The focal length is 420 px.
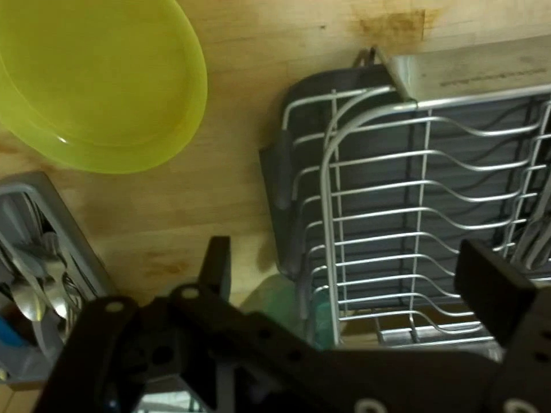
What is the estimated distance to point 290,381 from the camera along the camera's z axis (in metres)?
0.078

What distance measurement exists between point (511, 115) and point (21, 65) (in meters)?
0.389

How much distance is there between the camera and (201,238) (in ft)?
1.533

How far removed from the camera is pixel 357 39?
0.335 metres

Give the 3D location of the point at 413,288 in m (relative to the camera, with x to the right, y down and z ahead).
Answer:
(0.147, 0.088, 0.456)

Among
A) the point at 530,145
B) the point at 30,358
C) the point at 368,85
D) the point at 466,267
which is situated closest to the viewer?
the point at 466,267

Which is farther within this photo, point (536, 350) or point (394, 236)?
point (394, 236)

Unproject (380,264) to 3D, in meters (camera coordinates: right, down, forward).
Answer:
(0.107, 0.059, 0.434)

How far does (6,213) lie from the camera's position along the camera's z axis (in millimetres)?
392

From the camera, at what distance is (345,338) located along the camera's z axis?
49.8 cm

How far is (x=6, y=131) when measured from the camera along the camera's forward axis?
1.231 feet

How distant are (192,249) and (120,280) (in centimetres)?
10.8

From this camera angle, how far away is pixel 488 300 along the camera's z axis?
139 millimetres

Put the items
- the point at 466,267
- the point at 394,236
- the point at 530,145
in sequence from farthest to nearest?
the point at 394,236 > the point at 530,145 > the point at 466,267

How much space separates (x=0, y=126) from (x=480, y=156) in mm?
418

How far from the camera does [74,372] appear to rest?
0.084 metres

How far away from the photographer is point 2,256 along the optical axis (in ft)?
1.493

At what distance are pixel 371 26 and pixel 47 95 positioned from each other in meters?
0.274

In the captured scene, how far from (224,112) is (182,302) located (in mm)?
283

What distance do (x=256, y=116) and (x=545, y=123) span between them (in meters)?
0.230

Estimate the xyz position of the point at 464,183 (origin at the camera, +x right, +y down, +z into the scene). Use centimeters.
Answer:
(16.3, -2.0, 37.0)

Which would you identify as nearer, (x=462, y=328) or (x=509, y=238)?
(x=509, y=238)

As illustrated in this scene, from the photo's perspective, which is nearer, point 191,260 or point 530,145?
point 530,145
